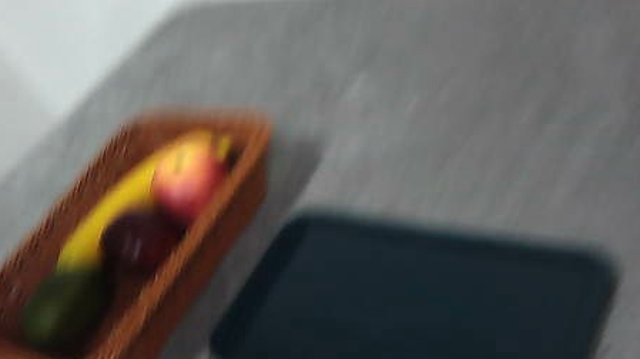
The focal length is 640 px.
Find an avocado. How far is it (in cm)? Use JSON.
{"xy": [67, 307], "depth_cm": 52.6}
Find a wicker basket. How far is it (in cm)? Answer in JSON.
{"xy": [150, 307], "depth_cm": 47.3}
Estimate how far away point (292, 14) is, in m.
0.817
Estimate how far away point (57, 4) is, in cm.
109.1
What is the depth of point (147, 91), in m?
0.828
